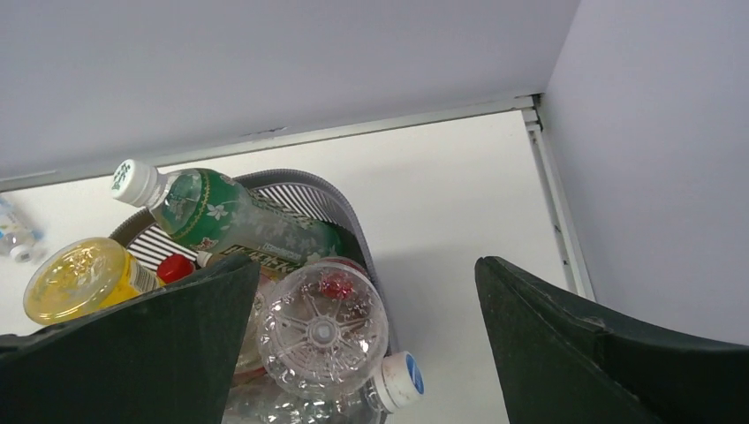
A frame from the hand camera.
From the camera's view, is it false that the red cap at x=175, y=268 is to the left of the gripper? -> no
Would shifting the gripper slightly leftward, as seen by the camera, bring it nearer to the red cap at x=175, y=268? -> yes
